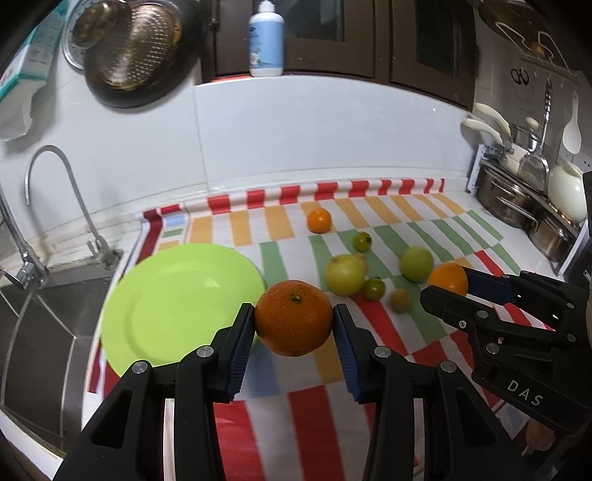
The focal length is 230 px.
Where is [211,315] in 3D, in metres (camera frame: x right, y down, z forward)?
(-0.093, 0.073, 0.241)

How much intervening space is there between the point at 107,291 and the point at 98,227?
17.5 cm

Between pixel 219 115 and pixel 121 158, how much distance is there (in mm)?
203

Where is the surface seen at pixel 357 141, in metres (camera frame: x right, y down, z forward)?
(0.129, -0.223, 0.408)

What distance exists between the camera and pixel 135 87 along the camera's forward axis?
0.214m

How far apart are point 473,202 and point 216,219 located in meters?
0.666

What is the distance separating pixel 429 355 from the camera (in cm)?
19.8

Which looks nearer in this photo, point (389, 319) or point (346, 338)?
point (346, 338)

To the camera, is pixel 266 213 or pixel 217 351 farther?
pixel 266 213

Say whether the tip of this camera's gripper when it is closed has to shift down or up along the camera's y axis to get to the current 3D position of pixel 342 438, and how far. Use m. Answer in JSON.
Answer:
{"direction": "down", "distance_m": 0.127}

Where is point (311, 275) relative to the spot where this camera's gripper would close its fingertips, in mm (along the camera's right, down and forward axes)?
(24, -3, 166)

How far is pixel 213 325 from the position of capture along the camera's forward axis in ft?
0.756

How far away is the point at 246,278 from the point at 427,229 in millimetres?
339

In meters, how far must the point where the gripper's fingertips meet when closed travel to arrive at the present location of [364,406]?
0.132

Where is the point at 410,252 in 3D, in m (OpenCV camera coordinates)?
(0.156, 0.002, 0.276)

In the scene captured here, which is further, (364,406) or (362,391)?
(364,406)

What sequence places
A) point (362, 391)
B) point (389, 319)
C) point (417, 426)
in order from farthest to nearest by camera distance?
point (389, 319), point (417, 426), point (362, 391)

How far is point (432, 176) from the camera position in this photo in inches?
19.31

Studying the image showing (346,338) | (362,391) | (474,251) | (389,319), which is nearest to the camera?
(362,391)

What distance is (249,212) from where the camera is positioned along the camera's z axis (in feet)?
1.376

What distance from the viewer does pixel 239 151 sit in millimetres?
373

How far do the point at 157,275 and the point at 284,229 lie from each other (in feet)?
0.704

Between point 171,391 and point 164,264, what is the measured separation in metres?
0.275

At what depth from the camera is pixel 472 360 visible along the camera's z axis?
0.598ft

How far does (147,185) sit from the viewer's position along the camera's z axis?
35.9cm

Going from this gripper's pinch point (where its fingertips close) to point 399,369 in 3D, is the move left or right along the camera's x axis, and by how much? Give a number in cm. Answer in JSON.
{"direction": "right", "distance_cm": 3.7}

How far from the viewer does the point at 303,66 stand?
34.3 centimetres
